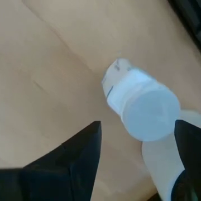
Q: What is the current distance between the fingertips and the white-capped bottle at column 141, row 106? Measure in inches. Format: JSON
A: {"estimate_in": 0.8}
